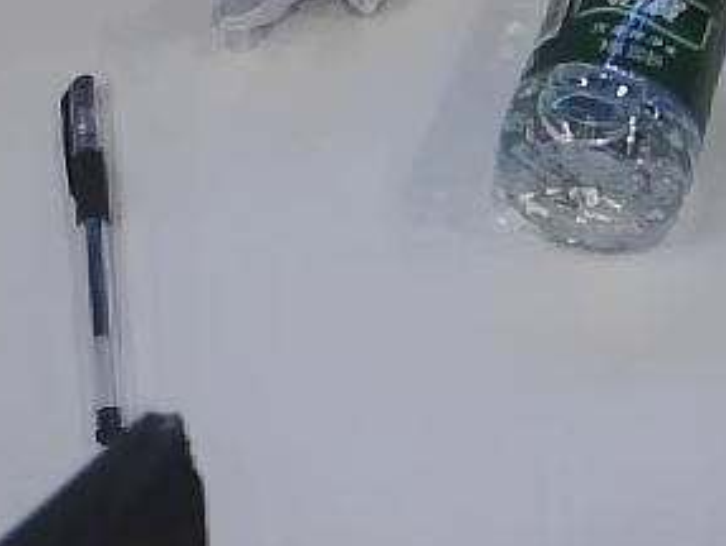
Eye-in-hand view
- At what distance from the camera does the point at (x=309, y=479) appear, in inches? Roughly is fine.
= 14
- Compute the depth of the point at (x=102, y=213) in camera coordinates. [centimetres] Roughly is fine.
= 43
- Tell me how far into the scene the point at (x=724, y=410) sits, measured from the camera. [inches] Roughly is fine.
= 14
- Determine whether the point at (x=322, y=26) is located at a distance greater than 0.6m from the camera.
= nope
